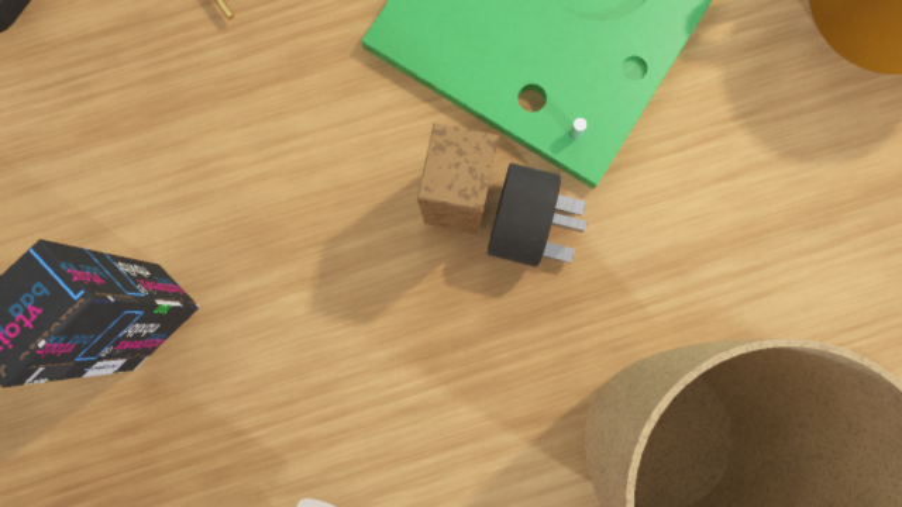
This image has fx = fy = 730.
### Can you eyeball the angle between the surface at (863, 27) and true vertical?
0°

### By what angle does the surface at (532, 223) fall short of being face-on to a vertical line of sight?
5°

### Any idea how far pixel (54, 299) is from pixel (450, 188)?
5.4 inches

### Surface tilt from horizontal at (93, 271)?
90°

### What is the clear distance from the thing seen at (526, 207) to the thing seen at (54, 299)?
5.2 inches

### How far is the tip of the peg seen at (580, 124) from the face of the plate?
0.6 inches

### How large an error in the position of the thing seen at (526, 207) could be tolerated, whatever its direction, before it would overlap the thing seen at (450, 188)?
0.2 inches

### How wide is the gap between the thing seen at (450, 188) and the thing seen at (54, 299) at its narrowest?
4.3 inches

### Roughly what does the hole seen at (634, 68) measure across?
0.5 inches

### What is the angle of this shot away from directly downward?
6°

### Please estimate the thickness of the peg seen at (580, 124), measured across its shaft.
0.2 inches

